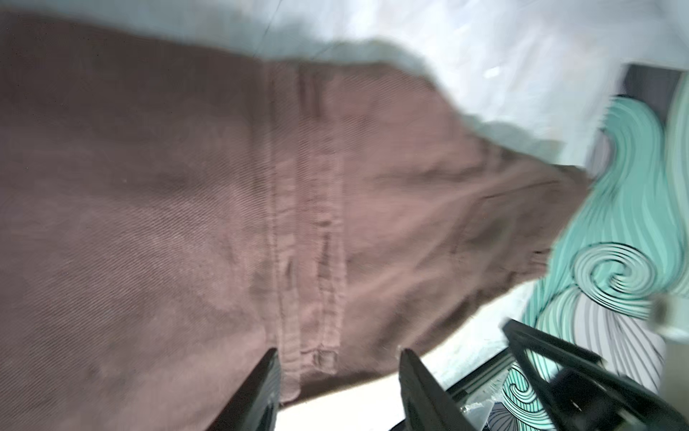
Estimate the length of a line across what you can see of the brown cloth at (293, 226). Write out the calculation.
True size ≈ 22.8 cm
Opposite edges: (293, 63), (293, 398)
Apparent size = 398 - 63 = 335 px
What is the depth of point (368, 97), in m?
0.151
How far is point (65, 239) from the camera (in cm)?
11.0
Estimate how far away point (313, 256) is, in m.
0.164
